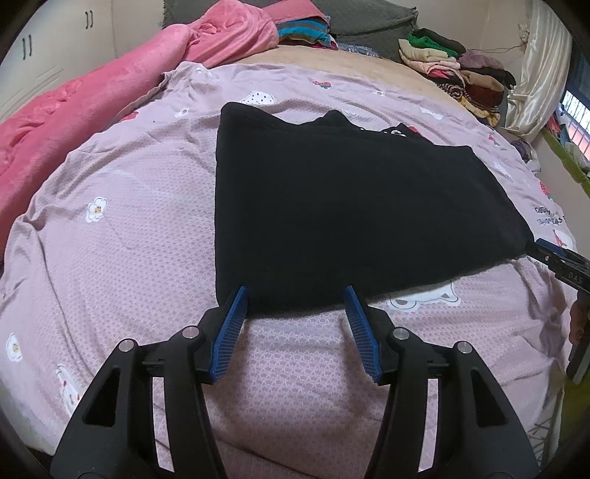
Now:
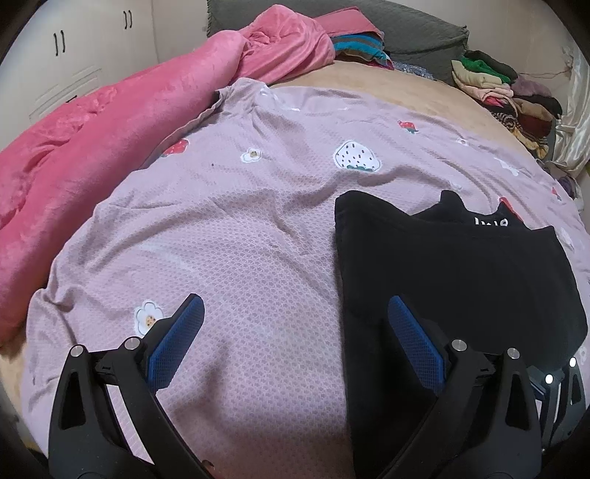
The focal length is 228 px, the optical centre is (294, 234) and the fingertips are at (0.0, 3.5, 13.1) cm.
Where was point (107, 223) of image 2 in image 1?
[76, 164]
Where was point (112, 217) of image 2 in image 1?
[80, 159]
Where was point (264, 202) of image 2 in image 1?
[180, 128]
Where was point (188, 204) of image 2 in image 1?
[132, 140]
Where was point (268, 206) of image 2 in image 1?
[182, 130]
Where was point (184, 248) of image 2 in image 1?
[125, 164]
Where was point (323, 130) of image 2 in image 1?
[237, 87]
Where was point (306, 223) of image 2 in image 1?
[207, 136]
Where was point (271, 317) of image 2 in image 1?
[173, 187]
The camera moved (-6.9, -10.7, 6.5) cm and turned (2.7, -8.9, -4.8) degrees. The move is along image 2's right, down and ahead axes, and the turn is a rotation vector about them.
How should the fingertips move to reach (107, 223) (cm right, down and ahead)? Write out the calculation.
In image 1: (76, 164)
Lens distortion: too large to triangulate
Depth by eye ≈ 19.0 cm
Right of the camera ≈ -20.9 cm
Down from the camera ≈ -1.2 cm
From the fingertips = (right, down, depth) − fingertips = (-20.9, -1.2, 19.0) − (0.0, 3.5, 13.1) = (-20.9, -4.7, 5.9) cm
Between the fingers? no
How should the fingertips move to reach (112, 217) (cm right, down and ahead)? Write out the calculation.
In image 1: (80, 159)
Lens distortion: too large to triangulate
Depth by eye ≈ 19.6 cm
Right of the camera ≈ -20.6 cm
Down from the camera ≈ -1.9 cm
From the fingertips = (right, down, depth) − fingertips = (-20.6, -1.9, 19.6) − (0.0, 3.5, 13.1) = (-20.6, -5.4, 6.5) cm
Between the fingers? no
